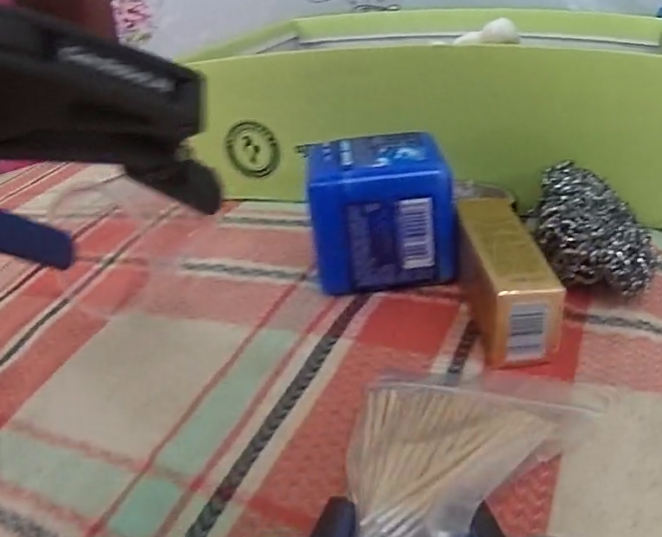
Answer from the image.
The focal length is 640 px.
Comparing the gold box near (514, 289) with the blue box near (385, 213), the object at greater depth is the blue box.
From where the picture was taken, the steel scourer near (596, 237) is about 24.0 centimeters away.
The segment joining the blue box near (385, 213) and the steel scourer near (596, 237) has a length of 8.5 centimeters.
